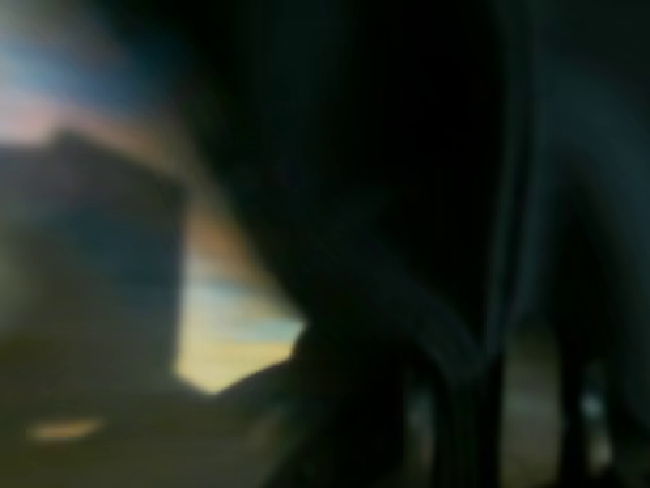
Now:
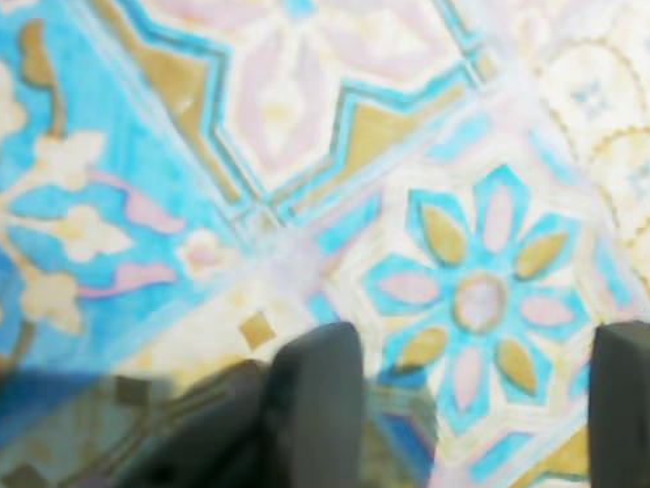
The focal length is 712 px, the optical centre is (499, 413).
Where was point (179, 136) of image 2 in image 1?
out of view
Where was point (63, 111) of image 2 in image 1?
out of view
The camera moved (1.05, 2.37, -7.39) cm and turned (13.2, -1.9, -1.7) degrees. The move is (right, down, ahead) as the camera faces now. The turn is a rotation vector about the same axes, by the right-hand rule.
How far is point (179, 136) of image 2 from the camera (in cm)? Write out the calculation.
Same point in image 1: out of view, so can't triangulate
Depth ~ 17.3 cm
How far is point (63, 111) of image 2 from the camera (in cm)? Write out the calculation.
Same point in image 1: out of view, so can't triangulate
Depth ~ 16.5 cm
